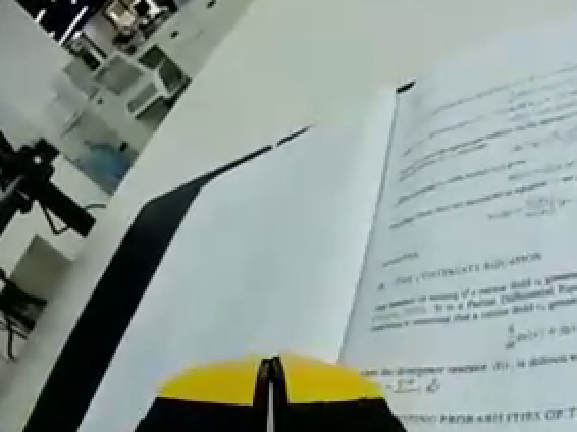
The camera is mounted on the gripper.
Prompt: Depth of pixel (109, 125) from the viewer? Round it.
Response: 333 centimeters from the camera.

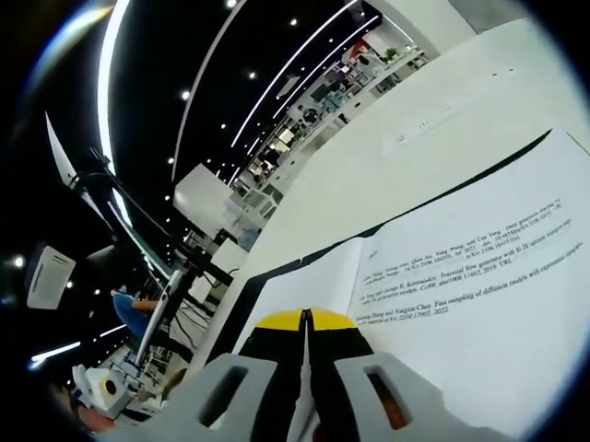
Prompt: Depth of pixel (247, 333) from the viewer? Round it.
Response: 22 centimeters from the camera.

